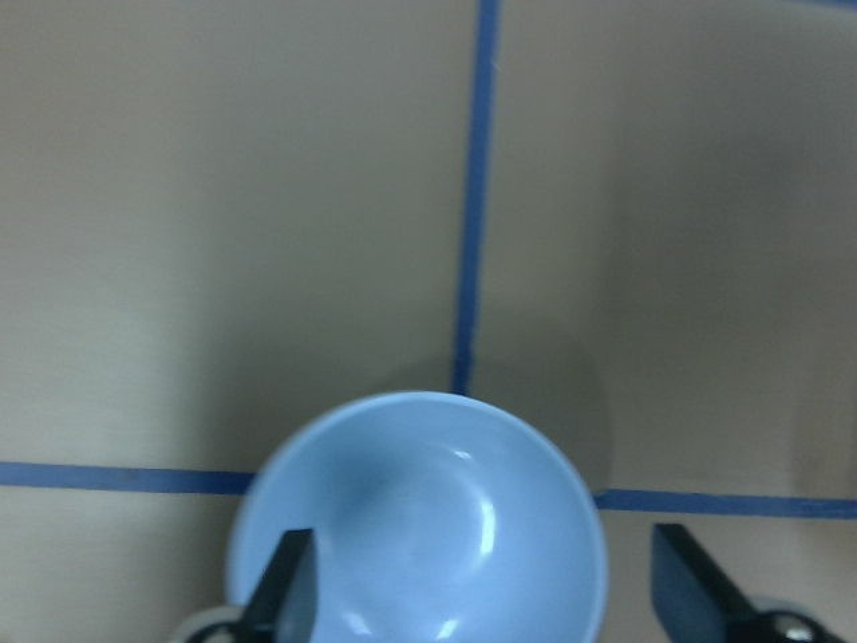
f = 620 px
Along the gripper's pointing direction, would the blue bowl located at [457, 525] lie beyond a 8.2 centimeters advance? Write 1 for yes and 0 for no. 1
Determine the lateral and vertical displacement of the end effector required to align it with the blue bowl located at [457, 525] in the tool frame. 0.2 centimeters left, then 4.5 centimeters down
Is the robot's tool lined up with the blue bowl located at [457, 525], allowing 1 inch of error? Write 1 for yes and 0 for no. 0
